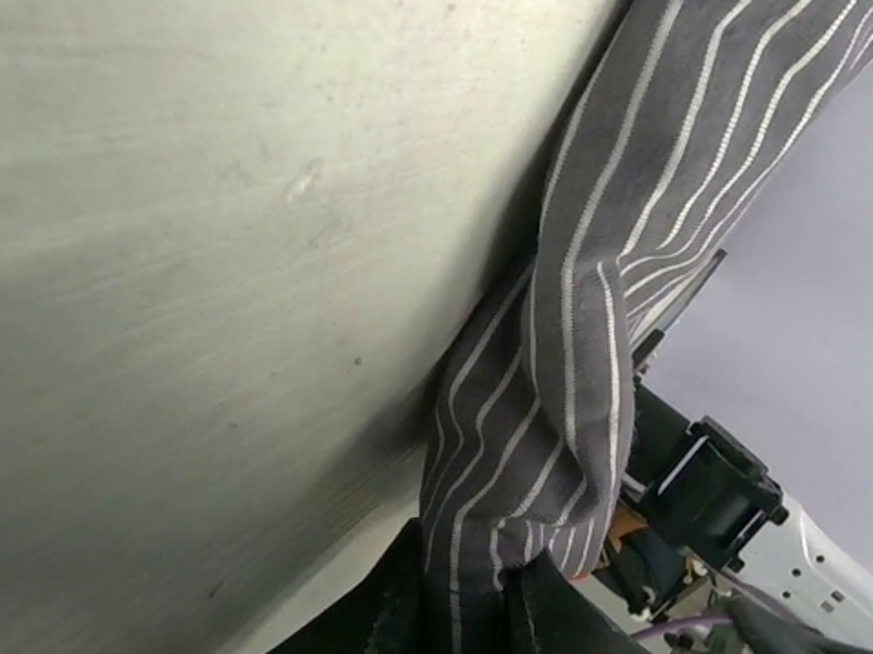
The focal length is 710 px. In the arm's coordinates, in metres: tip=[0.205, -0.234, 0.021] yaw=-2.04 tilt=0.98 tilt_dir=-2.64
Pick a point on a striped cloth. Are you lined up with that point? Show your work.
Striped cloth: pixel (731, 48)
Going straight down, the gripper lands at: (414, 464)
Gap right in the picture ≈ 0.067 m
Gap up in the picture ≈ 0.069 m
Picture right, in the arm's axes = (cos(yaw), sin(yaw)) = (cos(-2.04), sin(-2.04)) = (-0.452, -0.892)
Picture up, in the arm's axes = (-sin(yaw), cos(yaw)) = (0.892, -0.452)
Move = gap right · picture right + gap up · picture up = 0.067 · (-0.452, -0.892) + 0.069 · (0.892, -0.452) = (0.031, -0.091) m
New position = tip + move = (0.205, -0.234) + (0.031, -0.091) = (0.236, -0.325) m
Length of the move = √(0.031² + (-0.091)²) = 0.096 m
Lined up (within 0.02 m)? 0.096 ≥ 0.02, so no
